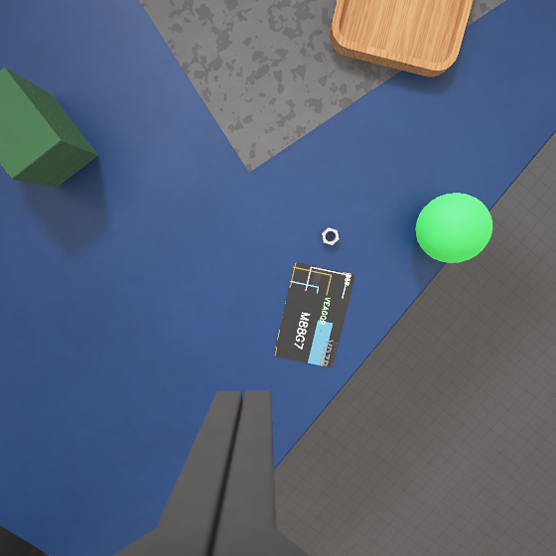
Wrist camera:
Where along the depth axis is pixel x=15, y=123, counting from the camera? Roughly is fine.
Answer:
Approximately 24 cm
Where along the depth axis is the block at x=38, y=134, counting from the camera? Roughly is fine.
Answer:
Approximately 25 cm
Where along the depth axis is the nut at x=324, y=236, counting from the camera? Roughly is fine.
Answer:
Approximately 30 cm
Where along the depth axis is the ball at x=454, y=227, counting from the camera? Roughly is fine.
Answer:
Approximately 26 cm
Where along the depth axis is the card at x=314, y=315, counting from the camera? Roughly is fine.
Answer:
Approximately 32 cm
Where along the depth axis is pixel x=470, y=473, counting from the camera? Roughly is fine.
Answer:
Approximately 107 cm
